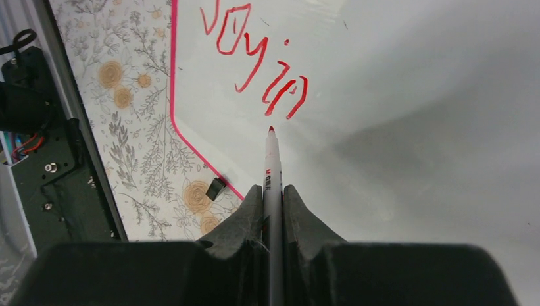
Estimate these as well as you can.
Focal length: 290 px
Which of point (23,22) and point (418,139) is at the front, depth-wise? point (418,139)
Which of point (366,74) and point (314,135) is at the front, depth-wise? point (366,74)
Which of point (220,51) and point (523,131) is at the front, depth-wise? point (523,131)
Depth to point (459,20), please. 11.0 cm
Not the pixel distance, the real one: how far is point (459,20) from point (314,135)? 10.5 cm
